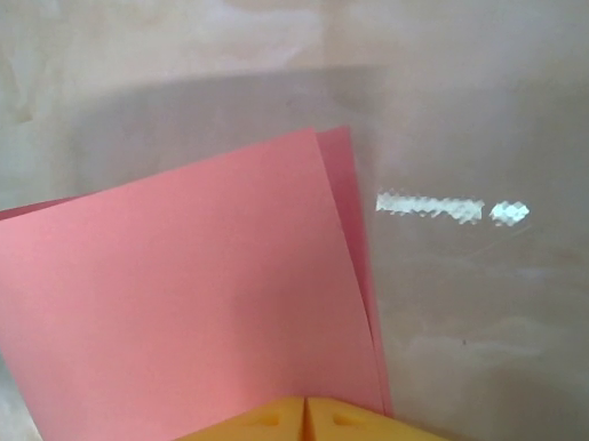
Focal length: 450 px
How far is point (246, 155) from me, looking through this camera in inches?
3.5 in
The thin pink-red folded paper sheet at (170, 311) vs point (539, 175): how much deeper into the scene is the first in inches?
1.6 in
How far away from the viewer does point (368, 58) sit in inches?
3.1 in
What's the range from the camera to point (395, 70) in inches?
3.0 in
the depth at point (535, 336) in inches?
2.7 in
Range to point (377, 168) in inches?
3.1 in
